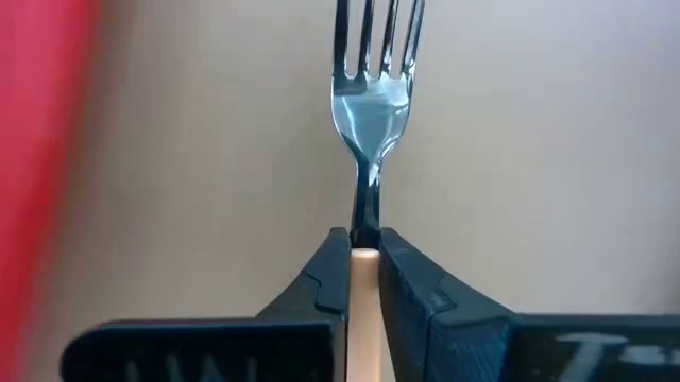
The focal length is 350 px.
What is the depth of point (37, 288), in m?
0.126
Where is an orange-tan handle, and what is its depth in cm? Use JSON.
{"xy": [362, 278], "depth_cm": 8.8}
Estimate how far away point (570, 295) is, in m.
0.250
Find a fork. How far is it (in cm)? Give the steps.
Location: (371, 96)
Endpoints: (333, 118), (405, 124)
Size in pixels = √((405 - 333)² + (124 - 118)²) = 72 px
Real size ≈ 2.2 cm
Depth = focal length · real size / size in pixels = 350 · 2.2 / 72 = 10.7 cm
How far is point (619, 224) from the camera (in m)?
0.251
